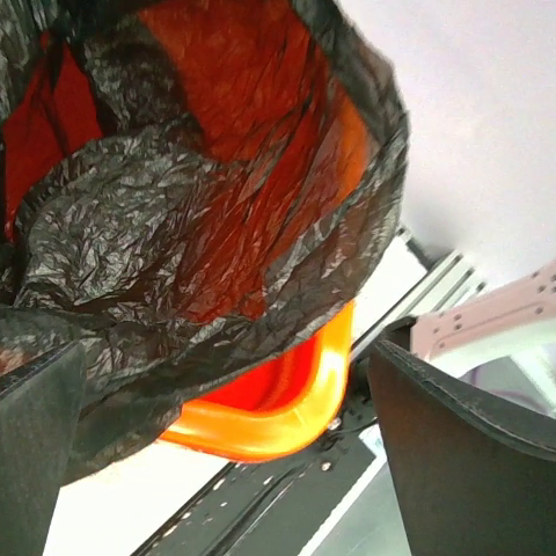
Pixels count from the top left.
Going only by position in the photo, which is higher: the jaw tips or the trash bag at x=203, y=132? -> The trash bag at x=203, y=132
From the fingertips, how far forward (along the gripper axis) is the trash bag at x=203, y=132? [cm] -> 23.2 cm
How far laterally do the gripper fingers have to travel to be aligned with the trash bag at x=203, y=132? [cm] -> Left: 2.3 cm
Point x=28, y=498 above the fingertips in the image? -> No
